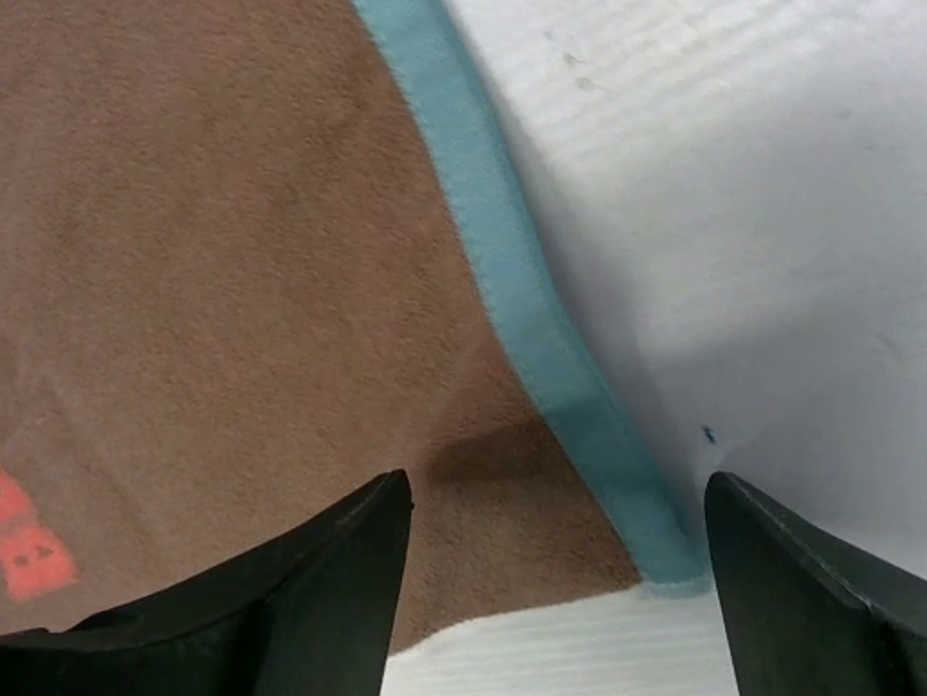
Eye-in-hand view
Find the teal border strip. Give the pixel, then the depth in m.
496,233, 0.14m
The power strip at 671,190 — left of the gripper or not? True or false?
Not found
